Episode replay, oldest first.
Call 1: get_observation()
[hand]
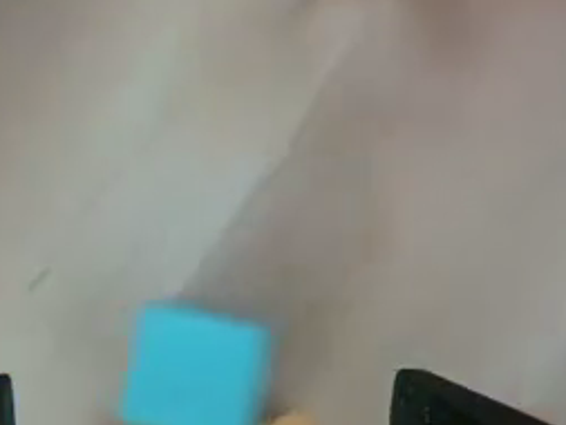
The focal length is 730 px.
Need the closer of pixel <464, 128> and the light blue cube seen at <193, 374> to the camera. the light blue cube seen at <193, 374>
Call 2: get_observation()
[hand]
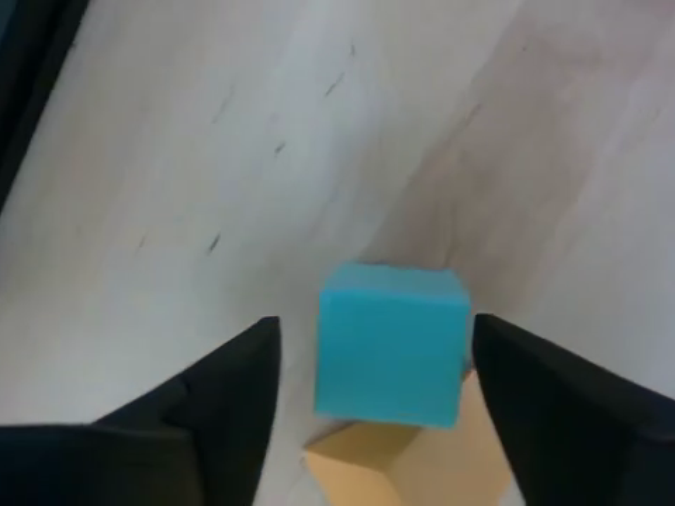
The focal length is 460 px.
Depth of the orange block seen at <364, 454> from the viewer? 5 inches
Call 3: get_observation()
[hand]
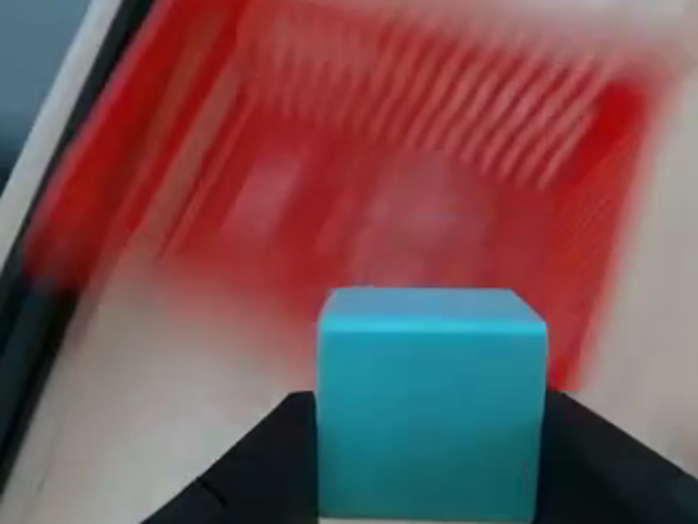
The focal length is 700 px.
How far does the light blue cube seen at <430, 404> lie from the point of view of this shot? 4 inches
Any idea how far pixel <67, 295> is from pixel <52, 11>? 42 inches
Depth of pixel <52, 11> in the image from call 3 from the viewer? 45 inches
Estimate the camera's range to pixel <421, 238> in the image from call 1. 8 inches
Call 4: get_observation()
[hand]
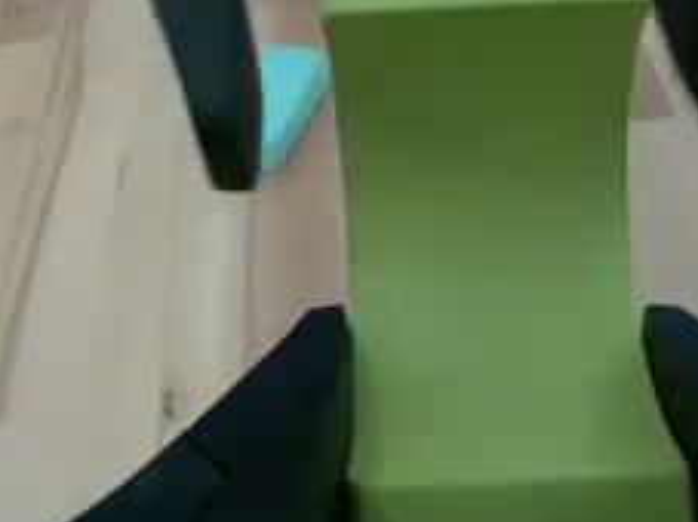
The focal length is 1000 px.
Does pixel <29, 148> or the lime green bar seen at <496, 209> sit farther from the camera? pixel <29, 148>
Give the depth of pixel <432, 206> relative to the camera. 4 inches
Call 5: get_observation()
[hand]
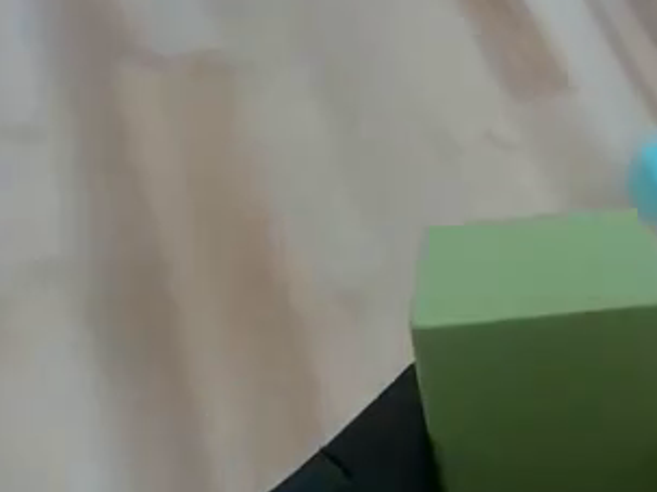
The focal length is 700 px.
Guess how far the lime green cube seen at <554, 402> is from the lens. 3 inches
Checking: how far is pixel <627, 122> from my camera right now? 14 inches
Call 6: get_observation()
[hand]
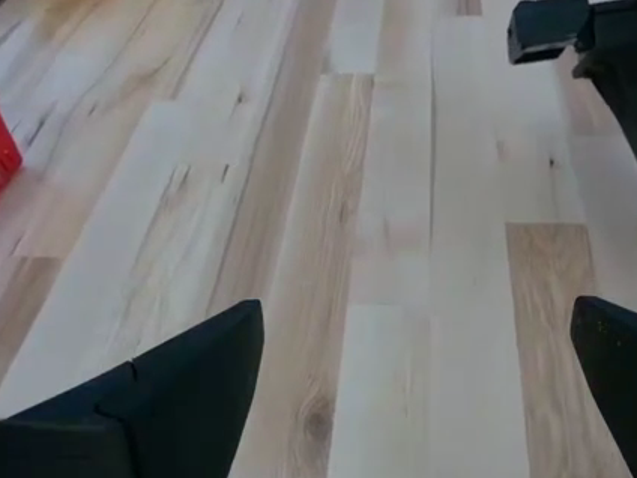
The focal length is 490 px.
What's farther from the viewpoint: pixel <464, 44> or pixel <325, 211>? pixel <464, 44>
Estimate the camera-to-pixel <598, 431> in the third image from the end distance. 4 inches
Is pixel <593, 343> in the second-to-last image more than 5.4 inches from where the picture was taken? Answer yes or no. no
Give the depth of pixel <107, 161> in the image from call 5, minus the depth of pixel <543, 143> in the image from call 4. 10 inches
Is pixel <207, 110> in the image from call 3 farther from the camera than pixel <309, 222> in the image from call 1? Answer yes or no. yes
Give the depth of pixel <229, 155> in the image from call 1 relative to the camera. 8 inches
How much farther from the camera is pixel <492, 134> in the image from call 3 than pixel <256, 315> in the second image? 4 inches
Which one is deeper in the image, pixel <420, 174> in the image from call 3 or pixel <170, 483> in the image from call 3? pixel <420, 174> in the image from call 3
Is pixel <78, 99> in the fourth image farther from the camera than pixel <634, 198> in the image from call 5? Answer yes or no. yes
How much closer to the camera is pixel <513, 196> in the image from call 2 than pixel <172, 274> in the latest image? 7 inches
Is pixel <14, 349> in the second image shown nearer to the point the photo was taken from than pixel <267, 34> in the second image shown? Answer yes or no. no
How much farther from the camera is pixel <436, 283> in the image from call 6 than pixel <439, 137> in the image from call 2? 6 inches
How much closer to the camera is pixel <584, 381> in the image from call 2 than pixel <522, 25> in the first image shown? 5 inches
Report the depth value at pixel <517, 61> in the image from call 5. 15 inches
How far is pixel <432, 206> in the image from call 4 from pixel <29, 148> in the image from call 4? 13 inches
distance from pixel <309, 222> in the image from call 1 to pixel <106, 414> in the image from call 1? 3 inches
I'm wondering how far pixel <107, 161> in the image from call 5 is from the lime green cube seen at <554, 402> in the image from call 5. 12 inches
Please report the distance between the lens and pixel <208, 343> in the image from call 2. 5 inches
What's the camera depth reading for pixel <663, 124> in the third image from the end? 15 inches
